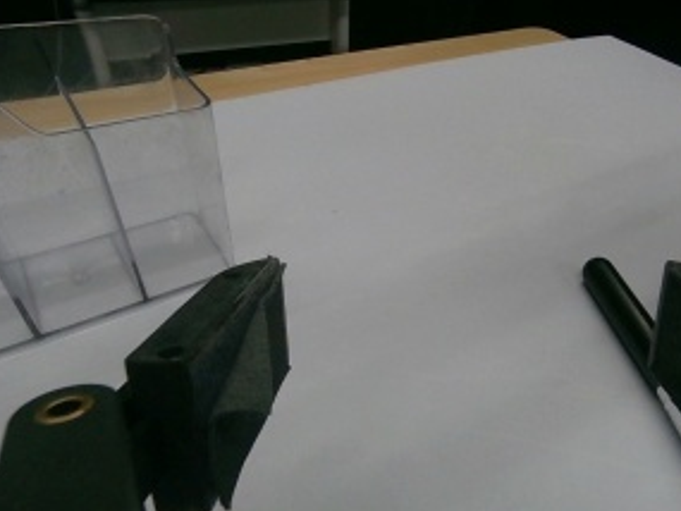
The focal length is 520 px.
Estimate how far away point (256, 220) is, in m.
0.282
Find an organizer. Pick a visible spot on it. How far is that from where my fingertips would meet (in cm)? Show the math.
Where the fingertips would meet: pixel (465, 297), depth: about 11.2 cm
Organizer: pixel (70, 216), depth: about 18.5 cm
Ahead = object depth - fingertip depth = 18.5 - 11.2 = 7.3 cm
Right of the fingertips: about -13.5 cm
Down from the fingertips: about -2.5 cm
Distance = sqrt(ahead^2 + right^2 + down^2) = sqrt(7.3^2 + (-13.5)^2 + (-2.5)^2) = 15.5 cm
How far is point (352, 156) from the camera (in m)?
0.345
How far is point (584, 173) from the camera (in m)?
0.363
